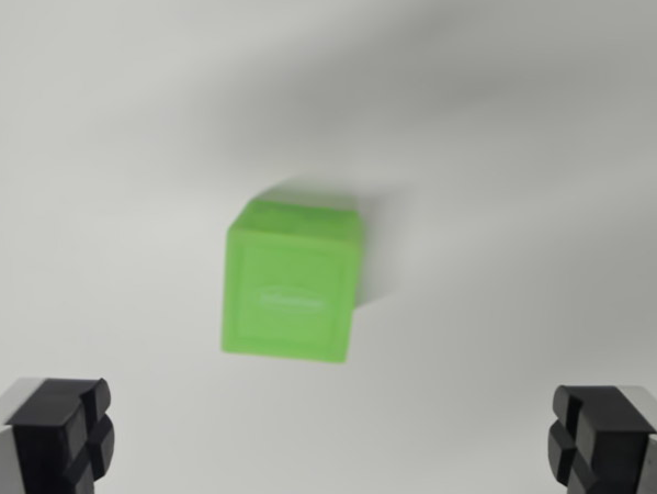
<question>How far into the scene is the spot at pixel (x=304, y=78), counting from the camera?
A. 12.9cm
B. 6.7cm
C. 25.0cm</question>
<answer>C</answer>
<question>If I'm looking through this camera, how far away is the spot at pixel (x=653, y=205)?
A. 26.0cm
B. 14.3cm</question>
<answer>A</answer>
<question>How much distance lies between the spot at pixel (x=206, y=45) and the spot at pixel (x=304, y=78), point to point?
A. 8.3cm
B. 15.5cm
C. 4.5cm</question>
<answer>C</answer>
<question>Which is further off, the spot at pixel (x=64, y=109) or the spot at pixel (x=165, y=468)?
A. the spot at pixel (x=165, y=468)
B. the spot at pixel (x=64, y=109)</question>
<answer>A</answer>
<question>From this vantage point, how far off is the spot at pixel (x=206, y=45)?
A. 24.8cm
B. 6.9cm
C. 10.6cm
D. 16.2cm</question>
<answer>A</answer>
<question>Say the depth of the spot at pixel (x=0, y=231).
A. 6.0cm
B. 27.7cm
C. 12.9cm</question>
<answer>B</answer>
